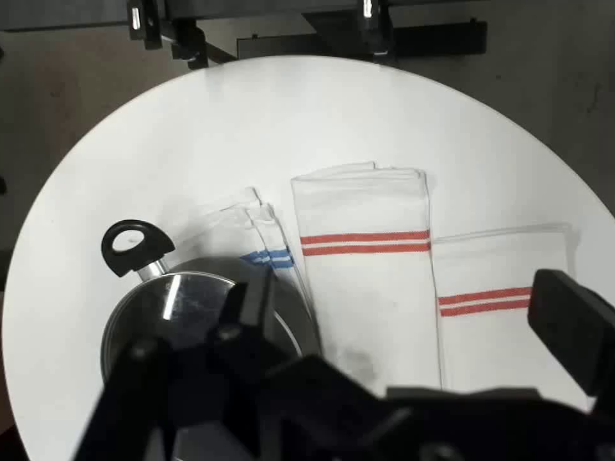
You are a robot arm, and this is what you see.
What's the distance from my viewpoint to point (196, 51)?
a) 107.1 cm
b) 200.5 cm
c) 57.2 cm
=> c) 57.2 cm
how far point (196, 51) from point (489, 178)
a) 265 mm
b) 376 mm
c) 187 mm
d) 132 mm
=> b) 376 mm
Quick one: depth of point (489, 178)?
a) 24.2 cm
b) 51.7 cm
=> b) 51.7 cm
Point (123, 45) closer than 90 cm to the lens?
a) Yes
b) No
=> b) No
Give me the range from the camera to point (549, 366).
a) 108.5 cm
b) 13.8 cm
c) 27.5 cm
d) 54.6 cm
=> d) 54.6 cm
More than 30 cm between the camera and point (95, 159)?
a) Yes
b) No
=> a) Yes
